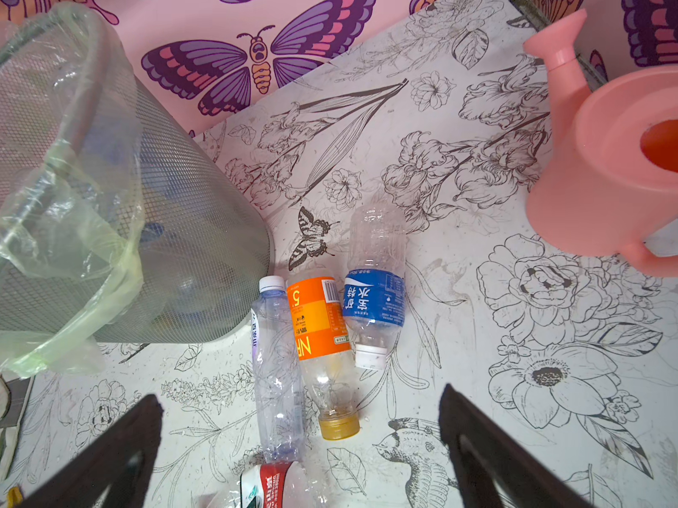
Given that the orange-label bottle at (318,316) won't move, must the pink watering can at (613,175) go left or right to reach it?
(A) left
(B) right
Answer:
(A) left
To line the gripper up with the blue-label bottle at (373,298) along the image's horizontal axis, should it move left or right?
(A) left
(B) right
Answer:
(B) right
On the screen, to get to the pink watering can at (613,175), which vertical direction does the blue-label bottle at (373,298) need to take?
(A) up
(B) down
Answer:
(A) up
